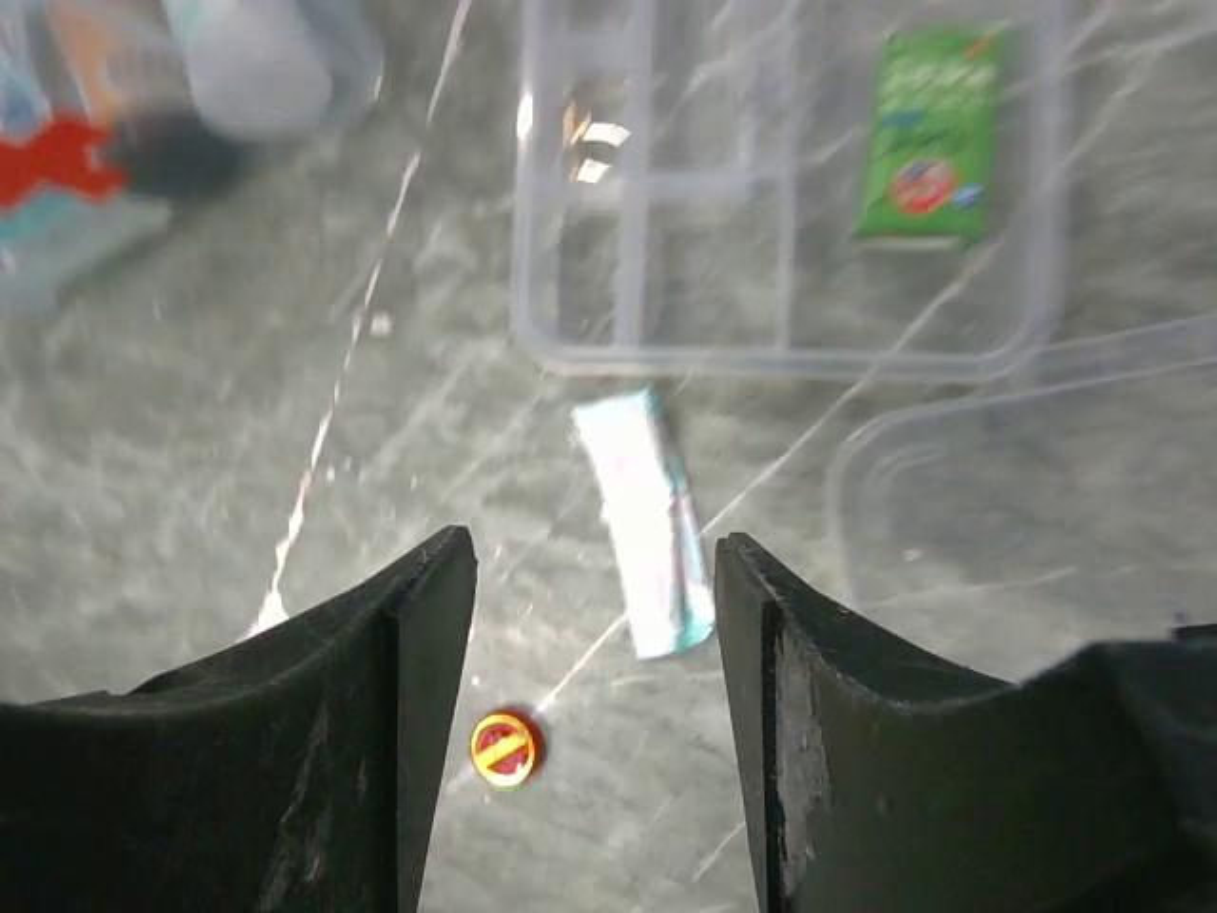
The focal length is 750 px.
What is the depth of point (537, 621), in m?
0.27
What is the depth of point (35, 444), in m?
0.32
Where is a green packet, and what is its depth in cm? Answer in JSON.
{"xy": [940, 75], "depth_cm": 20.5}
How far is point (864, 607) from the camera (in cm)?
23.6
